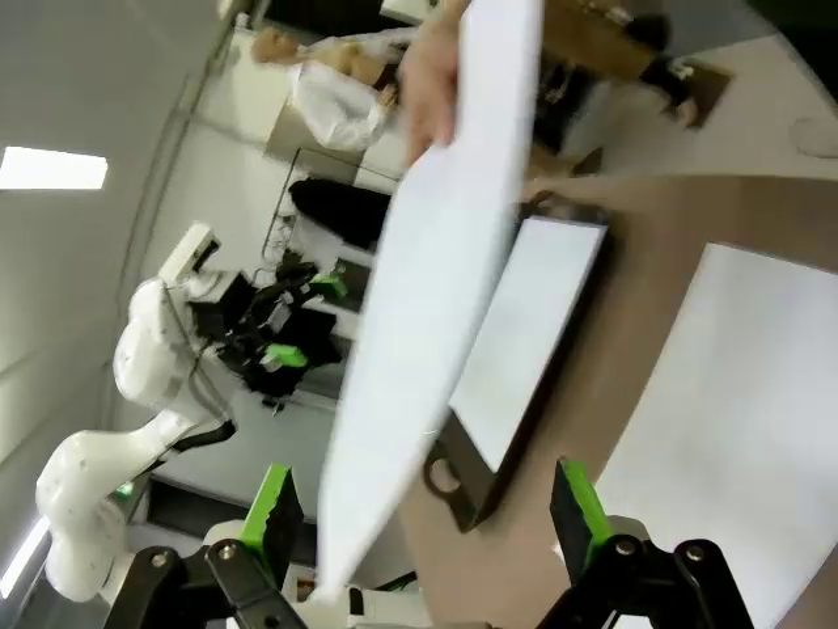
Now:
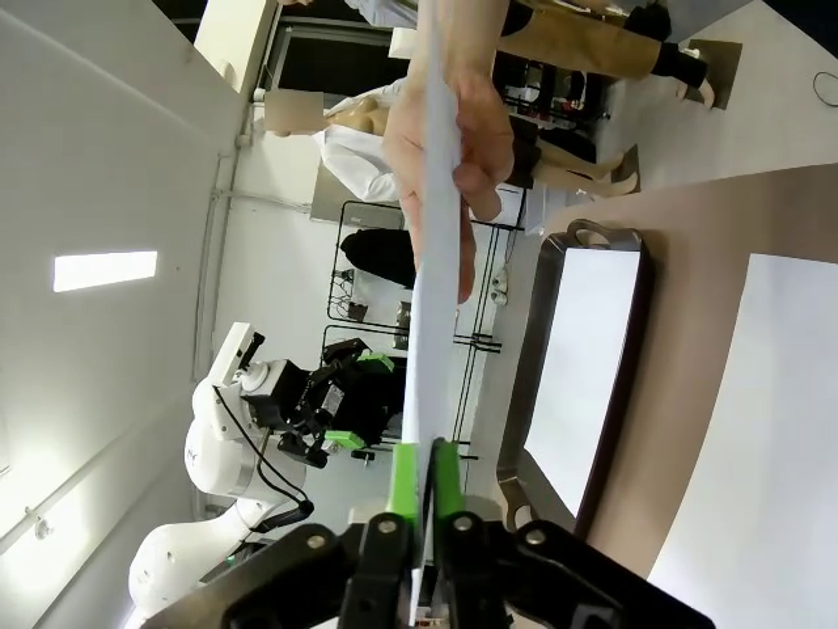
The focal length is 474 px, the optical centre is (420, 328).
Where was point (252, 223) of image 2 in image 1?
[205, 151]
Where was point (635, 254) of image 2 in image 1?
[595, 231]
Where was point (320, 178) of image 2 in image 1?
[281, 117]
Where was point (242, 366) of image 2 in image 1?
[195, 269]
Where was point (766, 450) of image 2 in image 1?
[701, 421]
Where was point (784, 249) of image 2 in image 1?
[744, 244]
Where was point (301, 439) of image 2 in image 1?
[240, 353]
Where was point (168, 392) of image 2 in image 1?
[93, 308]
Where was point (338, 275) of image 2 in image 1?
[279, 219]
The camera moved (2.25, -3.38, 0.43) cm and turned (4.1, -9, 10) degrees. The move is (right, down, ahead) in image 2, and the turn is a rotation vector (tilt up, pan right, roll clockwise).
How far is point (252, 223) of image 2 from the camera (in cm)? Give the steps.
In image 1: (205, 151)
Lens distortion: too large to triangulate
Depth by eye ≈ 447.8 cm
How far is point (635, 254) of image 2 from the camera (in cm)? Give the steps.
In image 1: (595, 231)
Lens distortion: too large to triangulate
Depth by eye ≈ 44.8 cm
